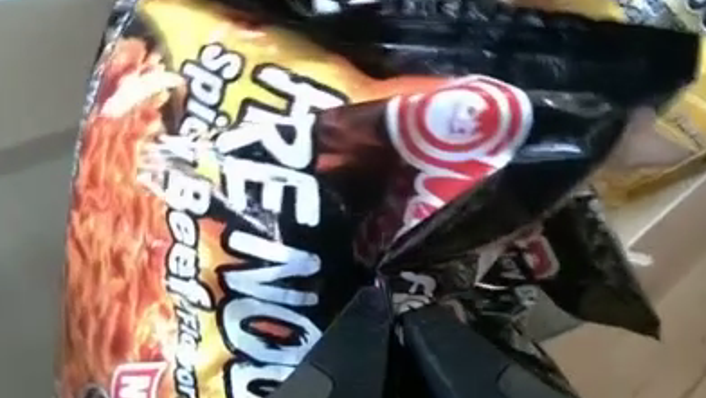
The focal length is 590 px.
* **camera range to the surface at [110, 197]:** 11.2 cm
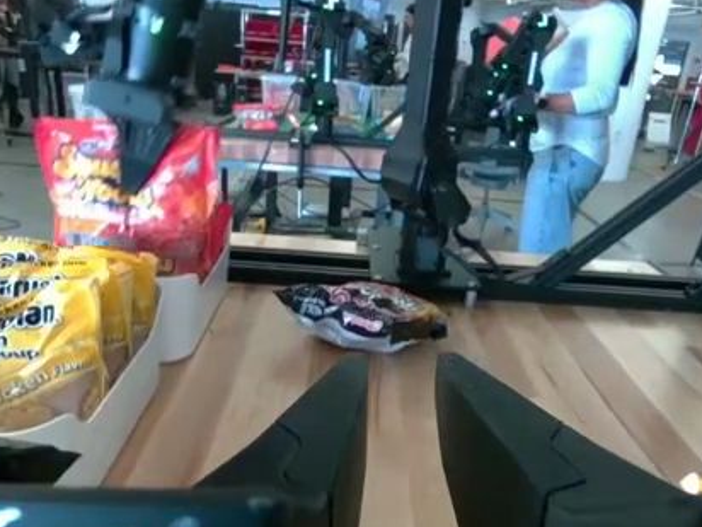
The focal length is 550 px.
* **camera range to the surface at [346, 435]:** 6.9 cm
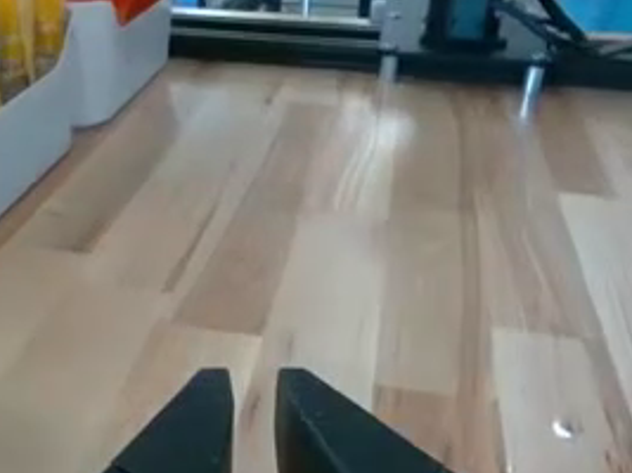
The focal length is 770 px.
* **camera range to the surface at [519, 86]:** 61.4 cm
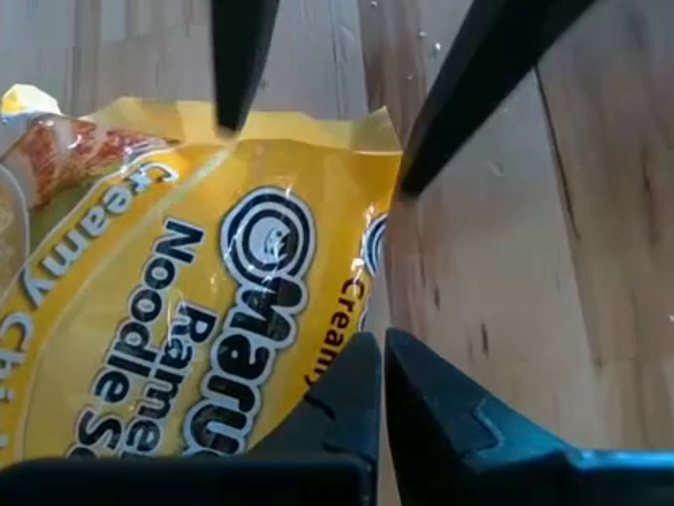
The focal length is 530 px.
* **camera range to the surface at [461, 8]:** 14.6 cm
